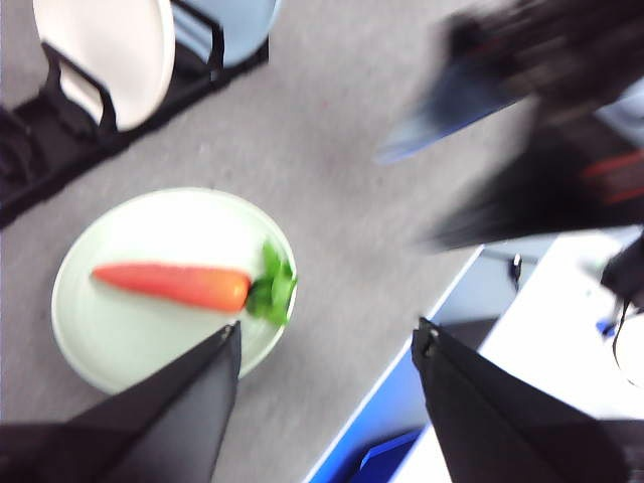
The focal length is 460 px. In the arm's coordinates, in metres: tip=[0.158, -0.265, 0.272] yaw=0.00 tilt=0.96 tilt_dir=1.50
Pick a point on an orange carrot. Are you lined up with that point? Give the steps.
Orange carrot: at (219, 289)
Going straight down, the gripper lands at: (298, 470)
Offset right in the image ≈ -0.070 m
Offset up in the image ≈ 0.130 m
Image right, in the arm's axes = (cos(yaw), sin(yaw)) = (cos(0.00), sin(0.00)) = (1.000, 0.000)
Image up, in the arm's axes = (-sin(yaw), cos(yaw)) = (0.000, 1.000)
Move = offset right × image right + offset up × image up = -0.070 × (1.000, 0.000) + 0.130 × (0.000, 1.000) = (-0.070, 0.130) m
Target = tip + move = (0.158, -0.265) + (-0.070, 0.130) = (0.088, -0.135) m
Length of the move = √((-0.070)² + 0.130²) = 0.148 m
Lined up (within 0.02 m)? 0.148 ≥ 0.02, so no
